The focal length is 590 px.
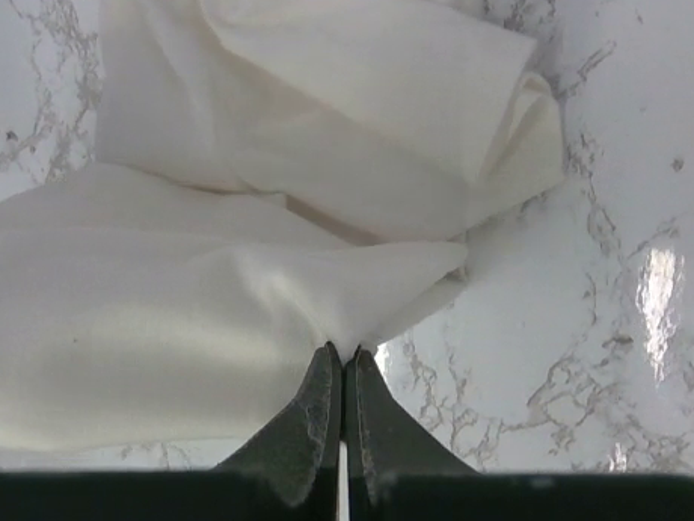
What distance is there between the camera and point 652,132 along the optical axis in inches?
9.87

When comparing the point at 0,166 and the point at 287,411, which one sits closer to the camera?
the point at 287,411

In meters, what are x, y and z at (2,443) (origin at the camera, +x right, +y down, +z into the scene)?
(-0.109, 0.058, 0.184)

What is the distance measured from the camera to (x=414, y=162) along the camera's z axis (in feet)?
0.915

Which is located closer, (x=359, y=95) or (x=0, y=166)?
(x=359, y=95)

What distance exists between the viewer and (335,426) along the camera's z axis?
95 mm

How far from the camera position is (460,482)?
3.3cm

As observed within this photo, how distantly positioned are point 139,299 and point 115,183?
13.4 centimetres

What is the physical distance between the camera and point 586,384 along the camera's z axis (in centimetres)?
27.6

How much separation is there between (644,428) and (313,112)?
0.218 metres

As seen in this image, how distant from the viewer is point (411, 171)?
280mm

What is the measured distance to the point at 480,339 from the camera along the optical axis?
0.293m

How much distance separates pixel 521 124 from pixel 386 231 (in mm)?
78

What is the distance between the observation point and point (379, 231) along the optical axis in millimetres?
287

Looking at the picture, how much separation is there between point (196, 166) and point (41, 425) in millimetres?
166

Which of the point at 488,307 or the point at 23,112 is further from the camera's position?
the point at 23,112

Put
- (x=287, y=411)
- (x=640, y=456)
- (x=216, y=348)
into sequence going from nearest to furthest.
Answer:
(x=287, y=411) < (x=216, y=348) < (x=640, y=456)

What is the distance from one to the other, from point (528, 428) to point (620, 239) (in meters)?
0.102

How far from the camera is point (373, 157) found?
28.6cm

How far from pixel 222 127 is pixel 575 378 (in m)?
0.215

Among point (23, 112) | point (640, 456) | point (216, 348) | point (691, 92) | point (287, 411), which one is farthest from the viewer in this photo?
point (23, 112)

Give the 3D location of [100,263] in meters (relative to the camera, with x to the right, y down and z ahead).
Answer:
(-0.082, 0.001, 0.197)

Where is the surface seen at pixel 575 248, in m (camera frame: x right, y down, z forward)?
(0.105, -0.005, 0.269)
